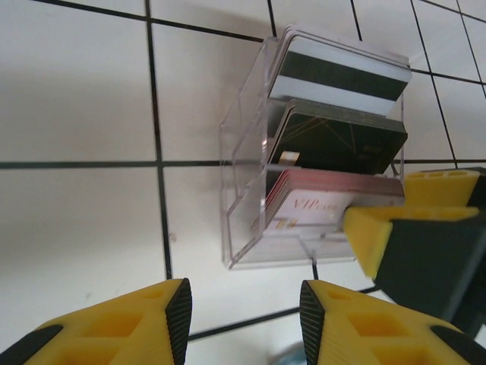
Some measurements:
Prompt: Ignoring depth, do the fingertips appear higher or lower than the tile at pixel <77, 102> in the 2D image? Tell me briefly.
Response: The fingertips are lower in the 2D image.

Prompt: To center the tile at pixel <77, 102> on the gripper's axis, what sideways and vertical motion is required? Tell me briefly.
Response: It's 3.7 inches to the left and 1.5 inches up.

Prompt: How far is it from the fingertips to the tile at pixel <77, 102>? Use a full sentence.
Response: The straight-line distance between the gripper tips and the tile at pixel <77, 102> is 5.7 inches.

